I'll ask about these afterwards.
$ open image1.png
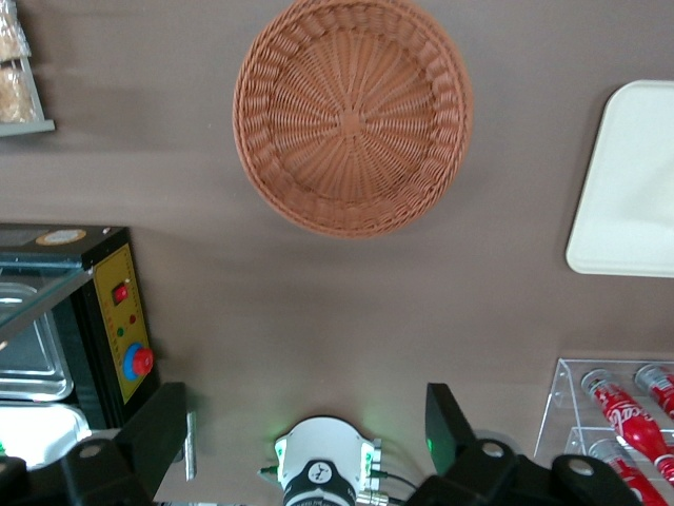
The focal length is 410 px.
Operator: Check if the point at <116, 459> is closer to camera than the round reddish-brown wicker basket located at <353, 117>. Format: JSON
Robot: {"result": true}
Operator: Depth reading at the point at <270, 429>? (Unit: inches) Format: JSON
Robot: {"result_in": 30.5}
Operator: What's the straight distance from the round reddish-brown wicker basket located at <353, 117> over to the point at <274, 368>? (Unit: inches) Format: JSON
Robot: {"result_in": 17.3}
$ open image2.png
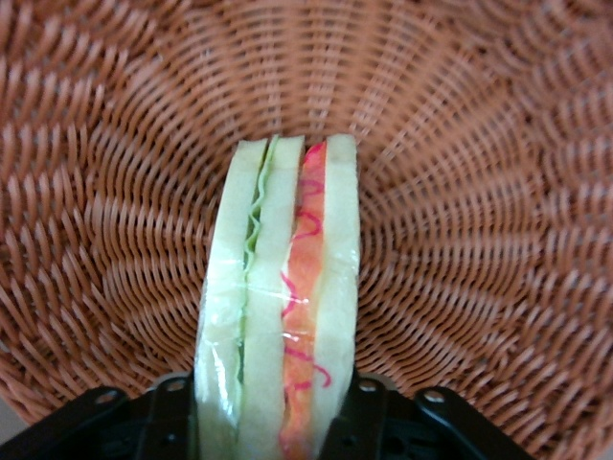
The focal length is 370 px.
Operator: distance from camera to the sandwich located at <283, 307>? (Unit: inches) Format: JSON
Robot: {"result_in": 4.8}
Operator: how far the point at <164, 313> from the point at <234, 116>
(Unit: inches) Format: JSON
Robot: {"result_in": 4.2}
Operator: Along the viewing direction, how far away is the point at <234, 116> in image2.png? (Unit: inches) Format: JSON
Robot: {"result_in": 6.5}
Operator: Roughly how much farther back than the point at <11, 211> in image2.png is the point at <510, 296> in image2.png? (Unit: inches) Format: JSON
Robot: {"result_in": 1.1}
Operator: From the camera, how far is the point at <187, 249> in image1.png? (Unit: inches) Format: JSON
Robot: {"result_in": 25.0}
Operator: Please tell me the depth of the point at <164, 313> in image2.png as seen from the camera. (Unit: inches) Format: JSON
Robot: {"result_in": 7.6}
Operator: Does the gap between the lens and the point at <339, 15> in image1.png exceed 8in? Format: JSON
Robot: {"result": true}
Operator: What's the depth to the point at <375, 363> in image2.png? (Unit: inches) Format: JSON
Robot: {"result_in": 7.8}
